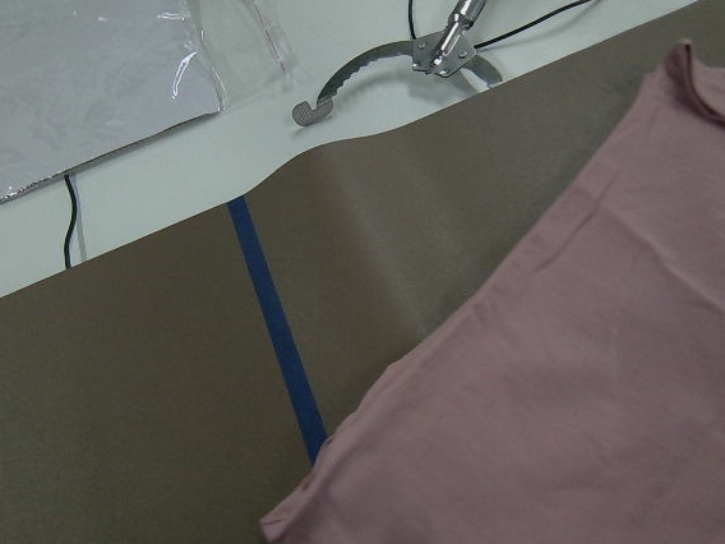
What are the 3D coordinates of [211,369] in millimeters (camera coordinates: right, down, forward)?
(-70, 45, 274)

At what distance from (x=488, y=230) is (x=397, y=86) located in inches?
9.92

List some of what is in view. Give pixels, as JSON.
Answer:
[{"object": "clear plastic sheet", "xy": [74, 63]}]

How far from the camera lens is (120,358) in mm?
287

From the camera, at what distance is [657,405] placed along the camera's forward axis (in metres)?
0.229

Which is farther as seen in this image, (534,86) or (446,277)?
(534,86)

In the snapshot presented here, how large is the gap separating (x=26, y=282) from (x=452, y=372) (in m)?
0.371

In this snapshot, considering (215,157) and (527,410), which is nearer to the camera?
(527,410)

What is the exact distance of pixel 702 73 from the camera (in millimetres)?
307

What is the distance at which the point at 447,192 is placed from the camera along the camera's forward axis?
30.0 cm

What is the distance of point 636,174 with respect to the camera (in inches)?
11.21

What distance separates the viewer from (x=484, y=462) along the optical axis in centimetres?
23.1

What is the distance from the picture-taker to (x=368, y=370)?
0.850 feet

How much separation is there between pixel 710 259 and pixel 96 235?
0.424 m

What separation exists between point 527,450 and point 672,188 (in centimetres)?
14.2

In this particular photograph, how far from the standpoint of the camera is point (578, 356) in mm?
245

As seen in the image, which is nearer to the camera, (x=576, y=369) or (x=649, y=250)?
(x=576, y=369)

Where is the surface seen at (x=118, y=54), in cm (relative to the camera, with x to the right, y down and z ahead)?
(-23.5, -20.9, 57.1)
